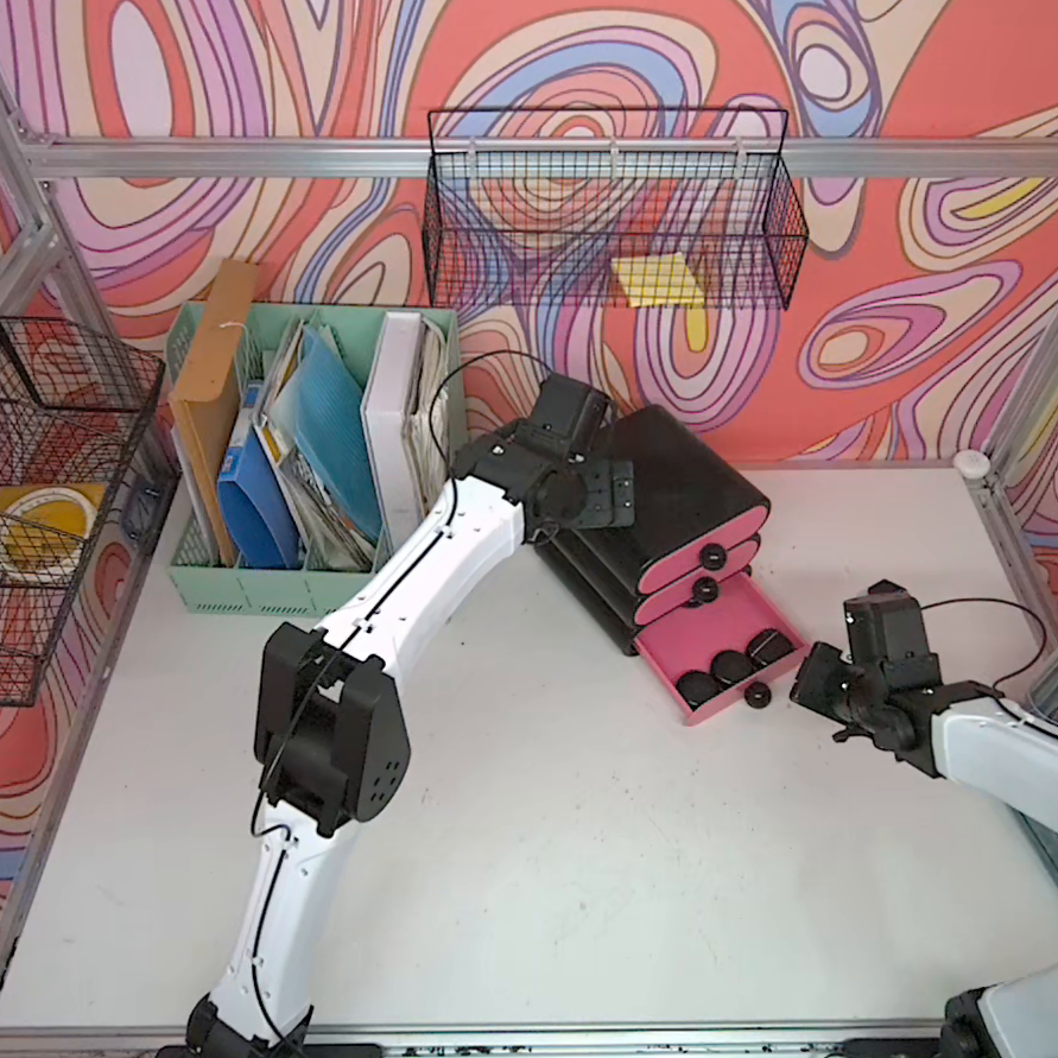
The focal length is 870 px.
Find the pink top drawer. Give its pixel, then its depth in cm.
(713, 553), 92.9 cm
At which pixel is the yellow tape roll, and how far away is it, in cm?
(37, 531), 71.1 cm
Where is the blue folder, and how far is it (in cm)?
(260, 517), 94.9 cm
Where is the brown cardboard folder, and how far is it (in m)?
(207, 411), 0.823 m
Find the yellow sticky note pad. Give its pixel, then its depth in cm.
(661, 279), 93.0 cm
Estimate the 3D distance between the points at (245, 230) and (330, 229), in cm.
9.7
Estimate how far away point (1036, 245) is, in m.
1.005
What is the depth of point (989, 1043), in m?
0.650
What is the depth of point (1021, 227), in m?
0.992
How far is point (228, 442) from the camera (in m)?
0.942
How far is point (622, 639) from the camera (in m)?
0.999
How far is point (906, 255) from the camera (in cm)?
102.9
